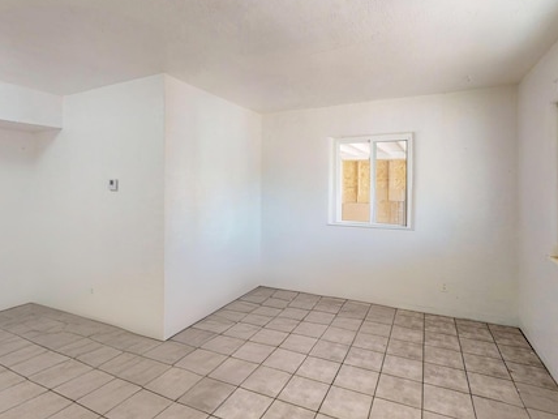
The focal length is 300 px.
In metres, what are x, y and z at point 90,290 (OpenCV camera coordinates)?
(-2.09, 0.90, 3.45)

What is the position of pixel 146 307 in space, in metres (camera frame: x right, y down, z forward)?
(-1.30, 0.97, 3.03)

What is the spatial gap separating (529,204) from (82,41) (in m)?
3.96

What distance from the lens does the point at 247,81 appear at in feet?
10.2

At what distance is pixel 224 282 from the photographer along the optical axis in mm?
3816

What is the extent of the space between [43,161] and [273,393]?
3.82 metres

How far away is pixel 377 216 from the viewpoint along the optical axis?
3.87 m

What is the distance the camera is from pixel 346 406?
196 centimetres

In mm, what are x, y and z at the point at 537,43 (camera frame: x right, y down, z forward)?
(1939, -1236, 2227)

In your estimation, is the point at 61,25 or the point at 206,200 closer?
the point at 61,25

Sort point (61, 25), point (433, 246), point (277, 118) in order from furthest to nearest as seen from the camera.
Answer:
1. point (277, 118)
2. point (433, 246)
3. point (61, 25)

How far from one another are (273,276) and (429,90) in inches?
122

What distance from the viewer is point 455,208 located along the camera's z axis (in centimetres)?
334

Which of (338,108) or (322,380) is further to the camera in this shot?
(338,108)

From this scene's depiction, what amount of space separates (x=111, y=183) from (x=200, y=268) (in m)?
1.27

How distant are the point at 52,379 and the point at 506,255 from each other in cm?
428

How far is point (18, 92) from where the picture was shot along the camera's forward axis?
3275mm

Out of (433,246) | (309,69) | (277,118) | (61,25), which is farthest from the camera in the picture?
(277,118)

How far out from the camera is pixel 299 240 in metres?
4.28

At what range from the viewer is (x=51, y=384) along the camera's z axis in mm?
2280

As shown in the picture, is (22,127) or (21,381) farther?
(22,127)

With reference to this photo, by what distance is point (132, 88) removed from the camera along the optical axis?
3068 millimetres

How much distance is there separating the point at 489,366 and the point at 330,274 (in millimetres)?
2006
